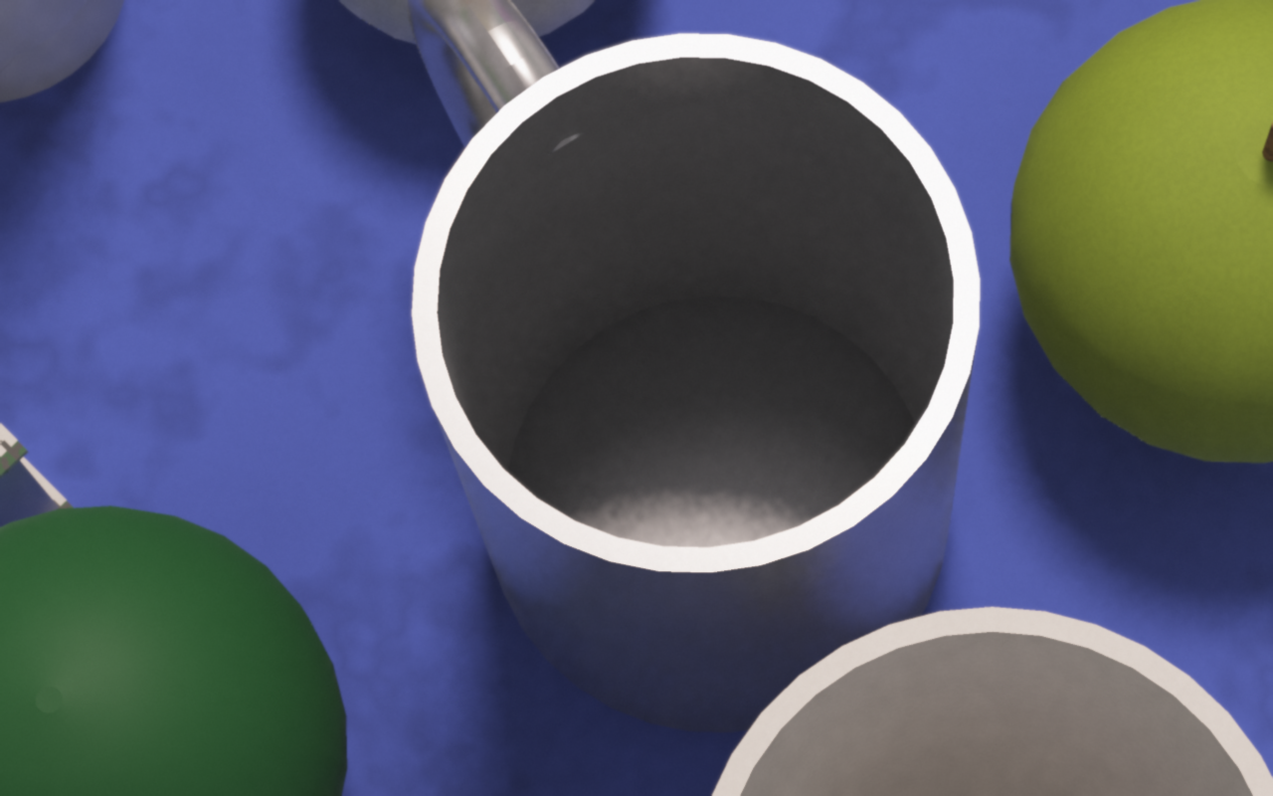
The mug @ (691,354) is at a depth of 50.4 centimeters.
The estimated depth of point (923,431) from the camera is 40.2 centimeters.
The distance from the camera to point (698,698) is 46.9 centimeters.
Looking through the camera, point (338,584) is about 50.0 centimeters away.
